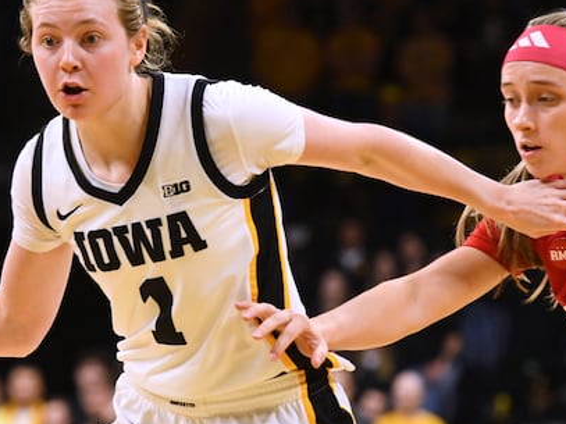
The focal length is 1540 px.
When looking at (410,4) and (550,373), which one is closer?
(550,373)

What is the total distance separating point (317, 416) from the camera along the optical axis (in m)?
4.37

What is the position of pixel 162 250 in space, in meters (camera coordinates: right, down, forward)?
(-0.33, 0.11, 4.23)

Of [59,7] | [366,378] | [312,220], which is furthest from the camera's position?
[312,220]

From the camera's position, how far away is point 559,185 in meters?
4.32

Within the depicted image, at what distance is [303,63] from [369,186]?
1.43 m

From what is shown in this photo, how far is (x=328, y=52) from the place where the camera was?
49.4 ft

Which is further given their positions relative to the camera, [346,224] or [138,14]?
[346,224]

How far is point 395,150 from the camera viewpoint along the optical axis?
4.28 meters

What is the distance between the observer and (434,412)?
1207cm

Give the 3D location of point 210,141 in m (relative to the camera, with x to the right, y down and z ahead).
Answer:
(-0.20, -0.20, 4.25)

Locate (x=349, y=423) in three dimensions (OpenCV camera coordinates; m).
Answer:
(0.19, 0.61, 4.47)

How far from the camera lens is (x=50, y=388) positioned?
16563 mm

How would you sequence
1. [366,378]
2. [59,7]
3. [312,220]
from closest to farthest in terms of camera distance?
[59,7] < [366,378] < [312,220]

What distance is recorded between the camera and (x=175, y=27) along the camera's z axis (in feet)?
50.6

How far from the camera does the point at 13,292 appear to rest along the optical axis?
4663mm

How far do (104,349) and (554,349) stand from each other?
15.4 ft

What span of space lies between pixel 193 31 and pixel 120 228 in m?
11.4

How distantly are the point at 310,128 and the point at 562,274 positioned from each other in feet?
2.83

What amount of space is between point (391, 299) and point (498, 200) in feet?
1.70

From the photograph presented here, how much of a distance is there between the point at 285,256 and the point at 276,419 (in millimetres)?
462

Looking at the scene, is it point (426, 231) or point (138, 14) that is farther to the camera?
point (426, 231)

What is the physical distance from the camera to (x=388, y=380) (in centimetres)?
1207
